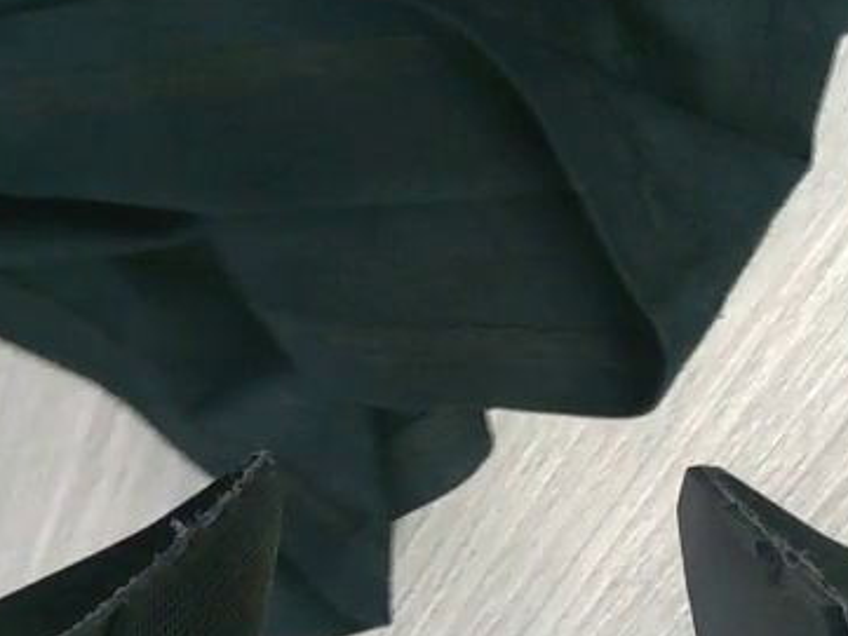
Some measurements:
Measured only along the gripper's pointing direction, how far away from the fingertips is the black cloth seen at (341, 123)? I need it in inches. 2.9in.
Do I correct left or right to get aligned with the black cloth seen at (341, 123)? Left.
